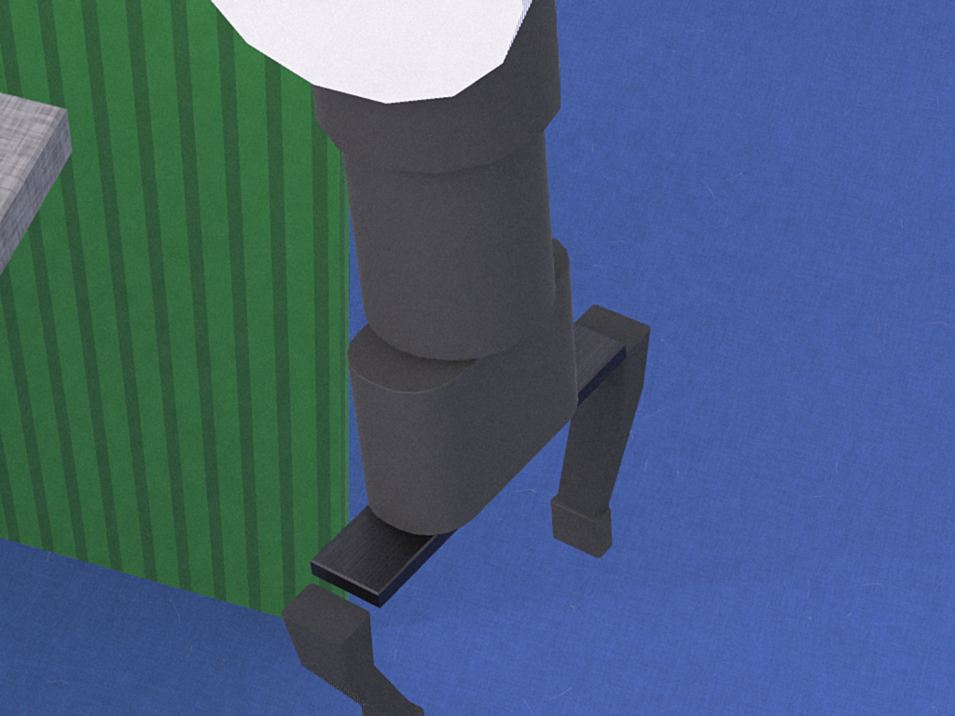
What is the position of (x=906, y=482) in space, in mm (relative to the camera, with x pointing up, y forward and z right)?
(-103, 2049, 357)

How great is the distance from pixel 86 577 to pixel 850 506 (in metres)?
0.623

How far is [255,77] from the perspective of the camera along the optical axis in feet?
4.878

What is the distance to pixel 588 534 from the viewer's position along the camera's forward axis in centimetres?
75.3

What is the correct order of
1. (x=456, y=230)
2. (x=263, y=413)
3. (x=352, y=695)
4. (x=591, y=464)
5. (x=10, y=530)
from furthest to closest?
(x=10, y=530) → (x=263, y=413) → (x=591, y=464) → (x=352, y=695) → (x=456, y=230)

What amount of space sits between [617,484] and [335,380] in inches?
16.40

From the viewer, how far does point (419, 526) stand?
0.659 metres

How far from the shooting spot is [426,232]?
0.603 metres

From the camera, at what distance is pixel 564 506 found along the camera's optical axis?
0.753 m

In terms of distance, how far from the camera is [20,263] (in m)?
1.696

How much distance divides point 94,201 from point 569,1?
88.9 cm

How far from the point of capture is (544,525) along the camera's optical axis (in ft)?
6.581

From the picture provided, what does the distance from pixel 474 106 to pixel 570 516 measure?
211 millimetres

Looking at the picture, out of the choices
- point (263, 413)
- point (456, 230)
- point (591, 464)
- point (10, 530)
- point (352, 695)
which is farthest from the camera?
point (10, 530)

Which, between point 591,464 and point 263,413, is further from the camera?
point 263,413

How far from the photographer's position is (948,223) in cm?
223.8

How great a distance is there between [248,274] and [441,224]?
1.039 metres

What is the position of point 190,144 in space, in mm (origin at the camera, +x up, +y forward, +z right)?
(134, 1550, -180)

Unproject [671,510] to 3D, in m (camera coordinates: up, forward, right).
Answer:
(-0.125, 2.021, 0.159)

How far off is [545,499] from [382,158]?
57.04 inches

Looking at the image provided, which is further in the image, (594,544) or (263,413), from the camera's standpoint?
(263,413)

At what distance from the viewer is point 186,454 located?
1809 mm
